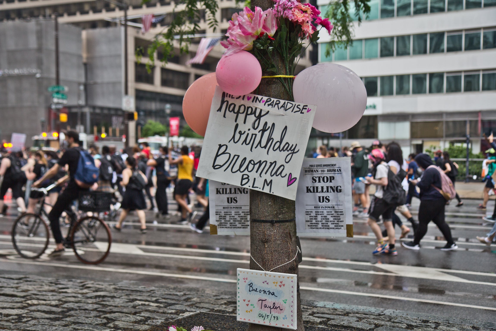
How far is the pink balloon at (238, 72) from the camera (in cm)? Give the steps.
Edge pixels: (215, 72), (262, 72)
Actual size ≈ 29.9 cm
Size in the image = 262 - 215 = 47 px
Focal length ≈ 480 px
Depth = focal length × actual size / size in the image = 480 × 29.9 / 47 = 305.4 cm
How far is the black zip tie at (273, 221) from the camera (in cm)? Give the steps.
Edge pixels: (251, 221), (295, 220)
Actual size ≈ 29.1 cm
Size in the image = √((295 - 251)² + (221 - 220)²) = 44 px
Depth = focal length × actual size / size in the image = 480 × 29.1 / 44 = 317.5 cm
